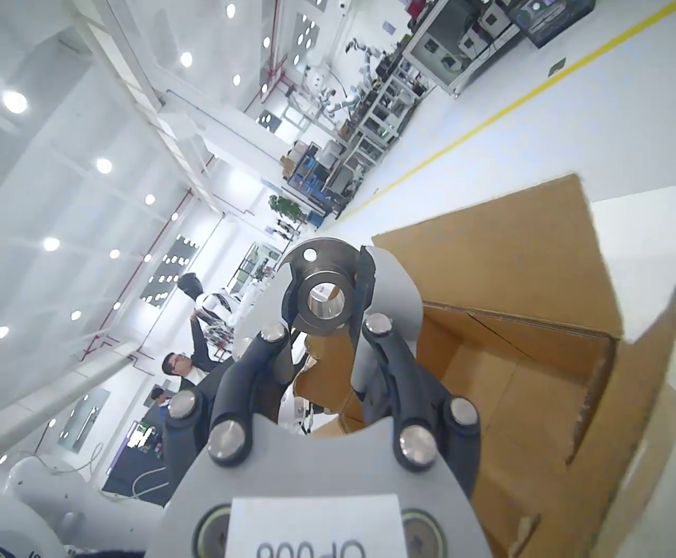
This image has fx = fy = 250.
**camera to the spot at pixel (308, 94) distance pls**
Looks like 6.11 meters.

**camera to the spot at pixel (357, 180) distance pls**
Looks like 5.52 meters.

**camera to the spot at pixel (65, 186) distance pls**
Looks like 3.63 meters.

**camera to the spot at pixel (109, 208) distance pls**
Looks like 4.79 meters.

